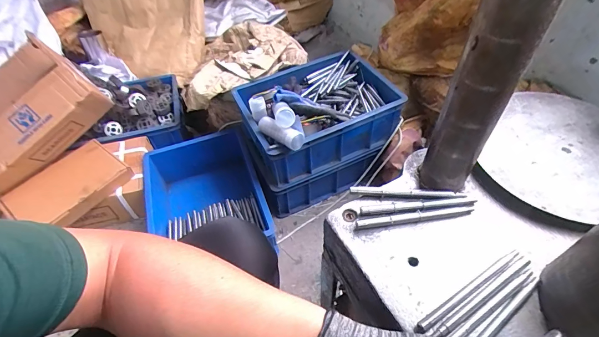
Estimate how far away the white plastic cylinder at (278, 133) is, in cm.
78.9
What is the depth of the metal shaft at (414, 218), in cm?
45.7
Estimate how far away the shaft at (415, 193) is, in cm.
48.0
